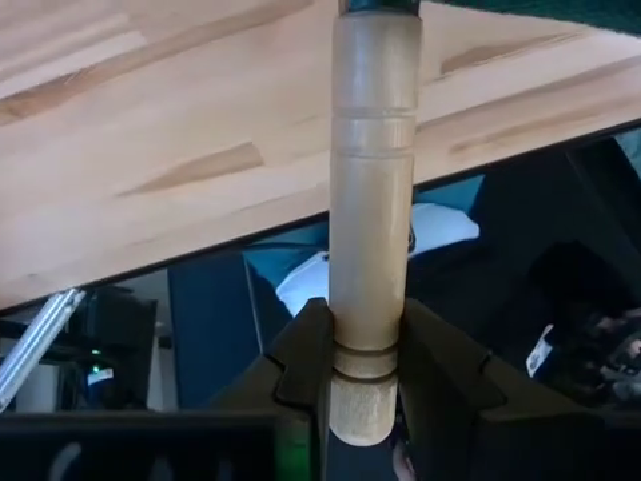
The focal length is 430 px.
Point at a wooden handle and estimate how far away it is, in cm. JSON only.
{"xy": [377, 35], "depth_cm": 7.5}
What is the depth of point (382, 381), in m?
0.095
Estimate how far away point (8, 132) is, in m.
0.235
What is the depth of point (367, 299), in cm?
8.9
